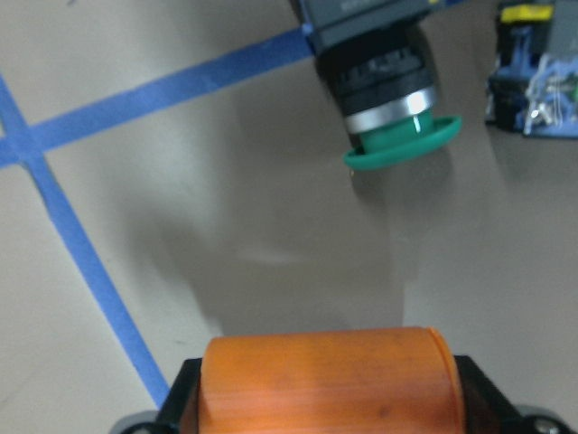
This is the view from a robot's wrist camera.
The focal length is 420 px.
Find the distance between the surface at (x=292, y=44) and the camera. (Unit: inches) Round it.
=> 6 in
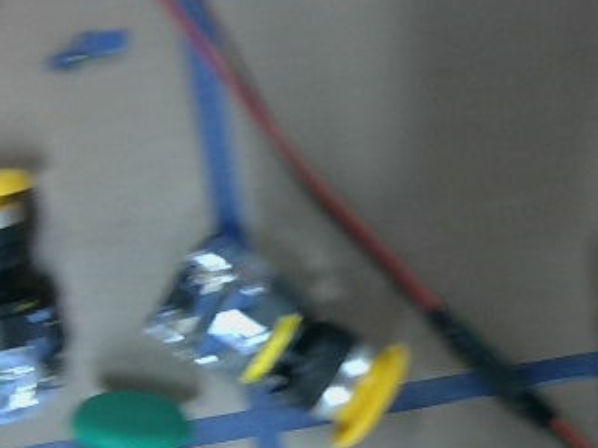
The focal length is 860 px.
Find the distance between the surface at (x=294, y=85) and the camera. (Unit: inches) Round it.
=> 11 in
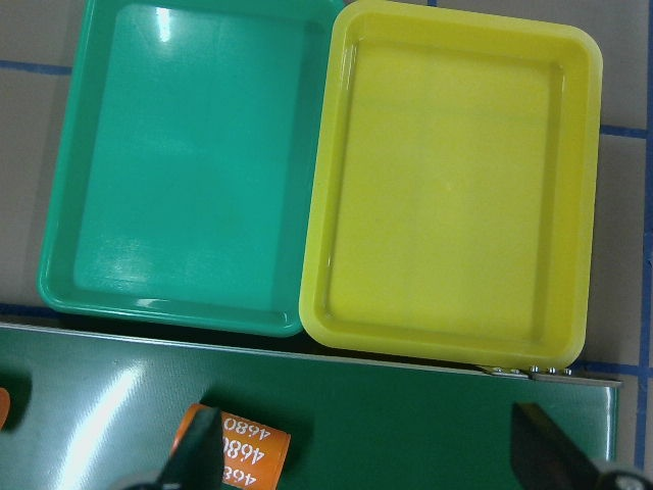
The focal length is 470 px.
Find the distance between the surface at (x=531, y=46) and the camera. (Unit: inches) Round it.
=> 18 in
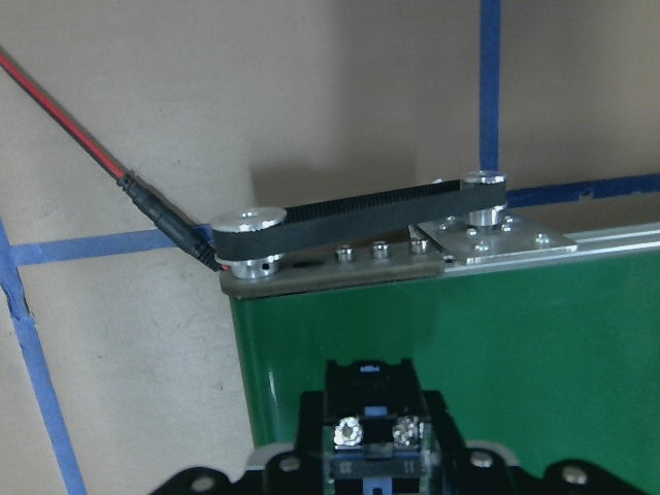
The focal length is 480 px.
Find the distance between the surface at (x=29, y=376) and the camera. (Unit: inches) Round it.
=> 10 in
